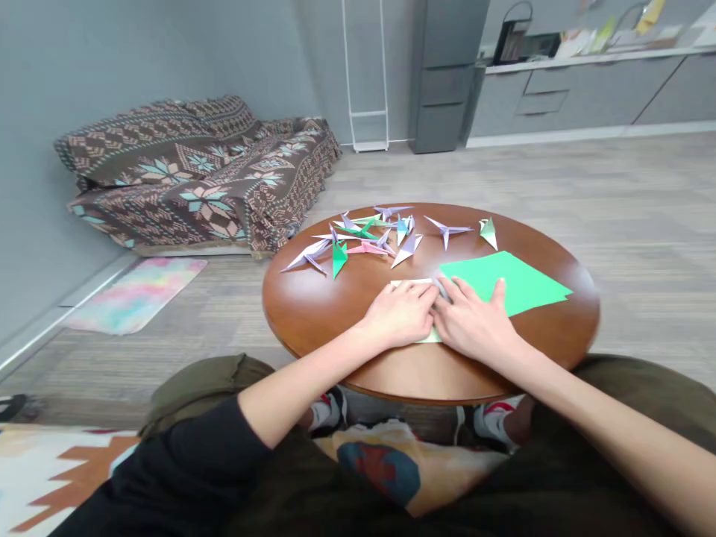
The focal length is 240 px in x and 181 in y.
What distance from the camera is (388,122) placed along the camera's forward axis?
3133 millimetres

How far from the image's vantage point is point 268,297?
44.4 cm

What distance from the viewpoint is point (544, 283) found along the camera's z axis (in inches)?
15.27

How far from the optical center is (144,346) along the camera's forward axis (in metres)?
1.093

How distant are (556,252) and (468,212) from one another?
0.244 metres

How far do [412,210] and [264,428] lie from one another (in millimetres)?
595

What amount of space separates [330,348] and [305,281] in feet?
0.691

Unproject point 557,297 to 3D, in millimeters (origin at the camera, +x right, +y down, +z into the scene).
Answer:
(317, 61, 364)

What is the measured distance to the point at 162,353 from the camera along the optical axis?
104.4 cm

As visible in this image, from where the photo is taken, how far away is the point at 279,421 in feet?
0.777

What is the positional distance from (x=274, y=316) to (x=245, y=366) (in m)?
0.106

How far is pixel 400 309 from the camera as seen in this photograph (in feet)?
1.047

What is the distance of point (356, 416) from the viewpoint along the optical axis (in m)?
0.730

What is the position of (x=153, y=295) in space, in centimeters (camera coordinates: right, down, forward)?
(-111.1, 19.3, 131.6)

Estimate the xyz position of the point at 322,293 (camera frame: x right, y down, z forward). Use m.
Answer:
(-0.064, 0.060, 0.432)

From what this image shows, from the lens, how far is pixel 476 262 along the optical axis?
1.481 feet
